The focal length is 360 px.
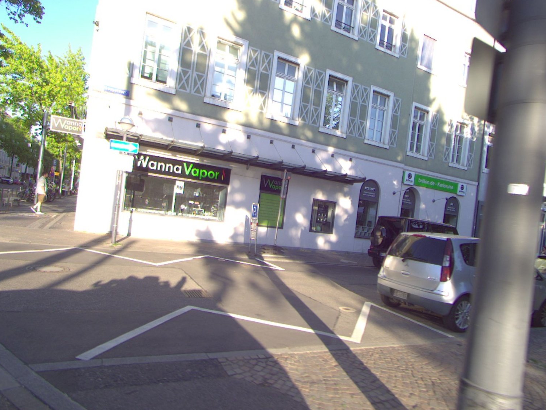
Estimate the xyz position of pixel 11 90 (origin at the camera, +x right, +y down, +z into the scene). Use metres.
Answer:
(-21.96, -9.25, 30.12)

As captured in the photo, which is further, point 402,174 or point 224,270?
point 402,174

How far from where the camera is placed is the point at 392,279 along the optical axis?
6680mm

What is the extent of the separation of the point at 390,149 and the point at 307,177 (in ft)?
16.6

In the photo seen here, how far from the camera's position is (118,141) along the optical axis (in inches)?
416

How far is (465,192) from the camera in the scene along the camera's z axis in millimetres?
20707

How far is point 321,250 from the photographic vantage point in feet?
53.6

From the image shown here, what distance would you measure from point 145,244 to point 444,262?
8868mm

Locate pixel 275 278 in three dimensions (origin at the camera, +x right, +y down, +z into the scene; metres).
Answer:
(0.04, 1.74, 8.79)

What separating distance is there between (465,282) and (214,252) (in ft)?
25.5

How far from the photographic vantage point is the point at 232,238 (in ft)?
47.3

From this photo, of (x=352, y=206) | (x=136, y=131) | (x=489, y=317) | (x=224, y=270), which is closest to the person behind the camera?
(x=489, y=317)

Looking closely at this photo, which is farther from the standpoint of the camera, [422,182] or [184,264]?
[422,182]

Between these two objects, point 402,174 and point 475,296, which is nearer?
point 475,296

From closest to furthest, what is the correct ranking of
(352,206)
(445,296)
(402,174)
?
(445,296) < (352,206) < (402,174)

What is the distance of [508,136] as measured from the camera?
2.11 m

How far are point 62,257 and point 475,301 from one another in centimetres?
850

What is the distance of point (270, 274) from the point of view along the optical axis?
9.21 metres

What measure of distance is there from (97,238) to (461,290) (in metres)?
10.1

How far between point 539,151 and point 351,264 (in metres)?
12.2

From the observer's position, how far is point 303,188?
15813 millimetres

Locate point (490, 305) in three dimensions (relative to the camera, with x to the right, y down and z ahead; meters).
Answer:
(3.67, 1.64, 6.09)

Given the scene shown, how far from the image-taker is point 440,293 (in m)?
5.80
